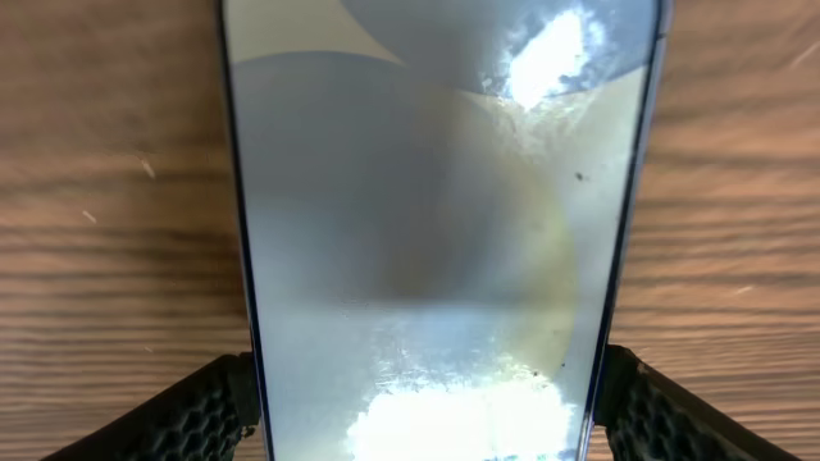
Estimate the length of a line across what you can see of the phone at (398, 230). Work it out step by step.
True size ≈ 7.1 cm
Edges: (241, 230), (627, 230)
Apparent size = 627 - 241 = 386 px
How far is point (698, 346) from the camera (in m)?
0.11
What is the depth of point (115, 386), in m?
0.12
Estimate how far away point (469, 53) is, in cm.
6.5
